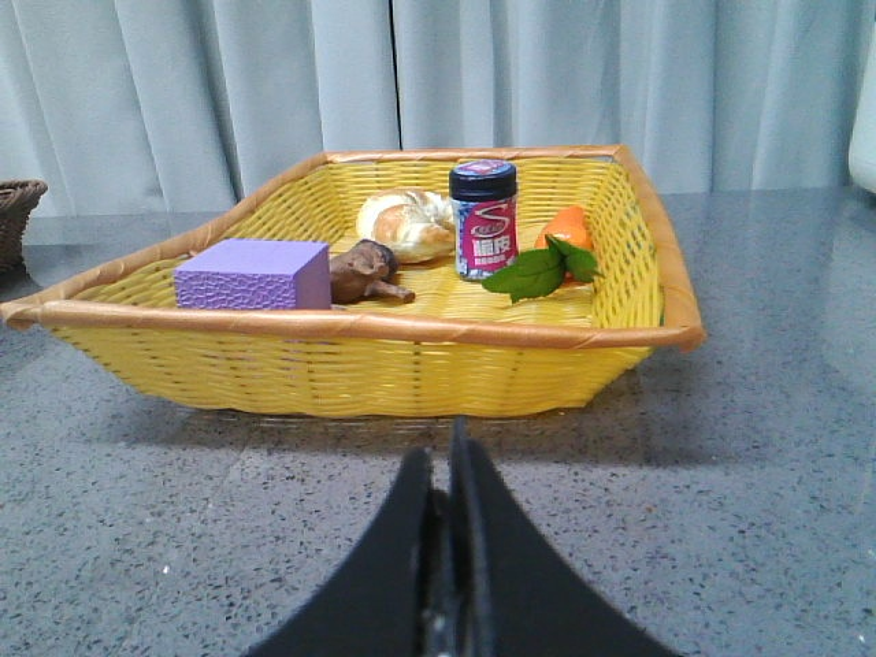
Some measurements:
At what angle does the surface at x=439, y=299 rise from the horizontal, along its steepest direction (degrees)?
around 3°
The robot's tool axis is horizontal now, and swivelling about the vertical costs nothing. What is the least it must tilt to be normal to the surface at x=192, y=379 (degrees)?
around 24°
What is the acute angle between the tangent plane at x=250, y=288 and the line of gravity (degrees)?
around 3°
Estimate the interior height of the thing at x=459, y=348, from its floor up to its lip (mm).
around 68 millimetres
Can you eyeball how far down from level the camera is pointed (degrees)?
around 23°
